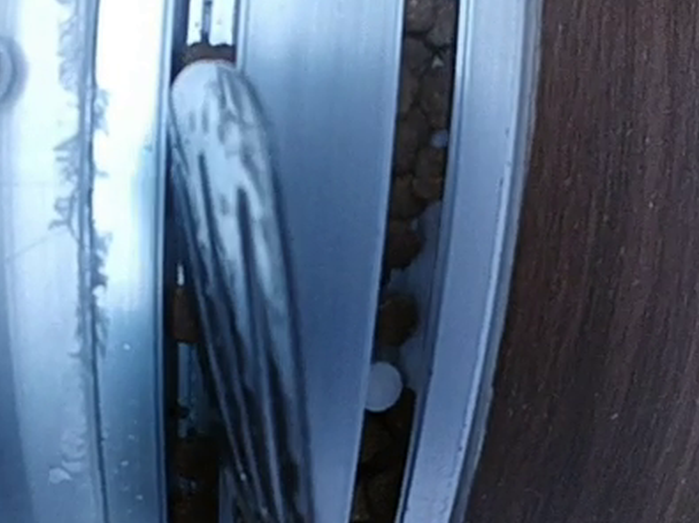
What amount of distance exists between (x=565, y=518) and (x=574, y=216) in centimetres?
5.9

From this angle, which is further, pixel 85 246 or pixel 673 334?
pixel 673 334

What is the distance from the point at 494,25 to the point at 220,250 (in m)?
0.050

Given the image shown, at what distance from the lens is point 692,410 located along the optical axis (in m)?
0.107

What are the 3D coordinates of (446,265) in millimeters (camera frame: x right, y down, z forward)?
(14, 1, 87)

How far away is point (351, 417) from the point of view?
0.290 ft

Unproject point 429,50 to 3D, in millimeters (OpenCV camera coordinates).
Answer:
(11, -29, 79)

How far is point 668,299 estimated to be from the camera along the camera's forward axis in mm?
98

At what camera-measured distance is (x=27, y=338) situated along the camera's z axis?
0.073 metres

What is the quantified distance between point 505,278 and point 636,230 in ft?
0.085

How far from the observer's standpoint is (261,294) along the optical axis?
0.230 ft

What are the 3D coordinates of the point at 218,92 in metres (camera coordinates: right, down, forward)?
(-0.015, -0.021, 0.070)

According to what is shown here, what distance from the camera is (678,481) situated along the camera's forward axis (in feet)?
0.366

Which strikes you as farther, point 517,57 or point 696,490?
point 696,490

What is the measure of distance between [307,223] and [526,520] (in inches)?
2.76

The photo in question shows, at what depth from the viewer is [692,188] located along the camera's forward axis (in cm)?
9.4

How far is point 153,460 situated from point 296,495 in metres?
0.024

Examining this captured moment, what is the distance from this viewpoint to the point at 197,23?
7.1 cm

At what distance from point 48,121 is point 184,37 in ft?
0.066

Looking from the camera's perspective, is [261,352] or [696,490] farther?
[696,490]

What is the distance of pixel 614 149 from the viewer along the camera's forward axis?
0.291 feet
